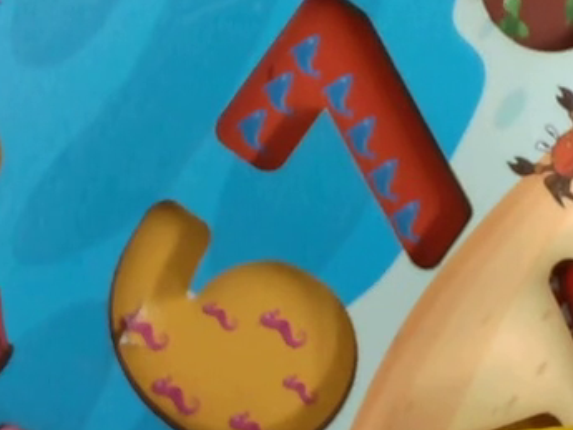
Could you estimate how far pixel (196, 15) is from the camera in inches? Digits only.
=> 6.1
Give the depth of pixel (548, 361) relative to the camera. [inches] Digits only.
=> 6.3
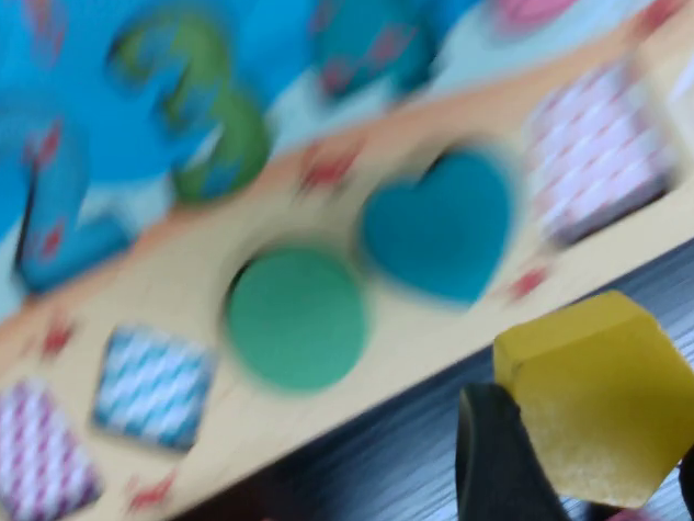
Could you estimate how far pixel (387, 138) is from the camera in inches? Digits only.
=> 6.2
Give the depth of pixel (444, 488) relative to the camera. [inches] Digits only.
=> 7.0
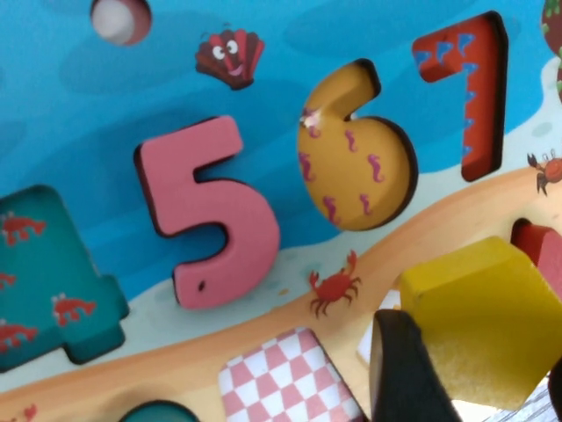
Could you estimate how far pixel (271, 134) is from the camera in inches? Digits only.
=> 5.2
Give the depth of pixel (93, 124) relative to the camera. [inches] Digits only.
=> 4.7
